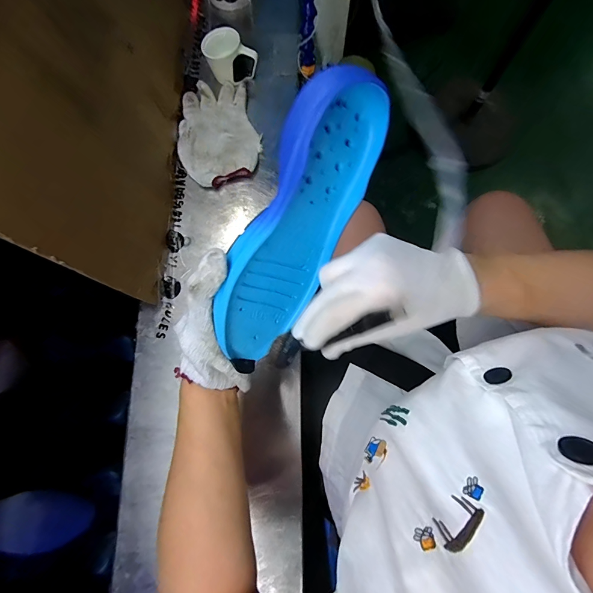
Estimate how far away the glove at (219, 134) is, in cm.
56.5
